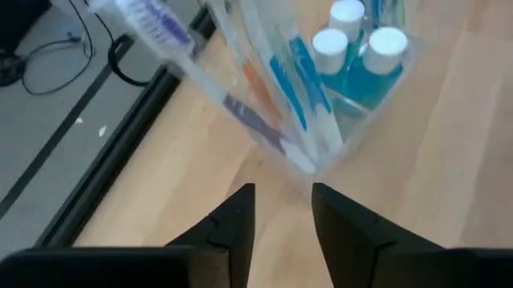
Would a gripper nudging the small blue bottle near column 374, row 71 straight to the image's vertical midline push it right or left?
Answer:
Left
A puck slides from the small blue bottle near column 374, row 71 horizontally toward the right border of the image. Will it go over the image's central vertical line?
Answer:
No
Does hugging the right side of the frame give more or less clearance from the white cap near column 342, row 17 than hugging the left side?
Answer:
Less
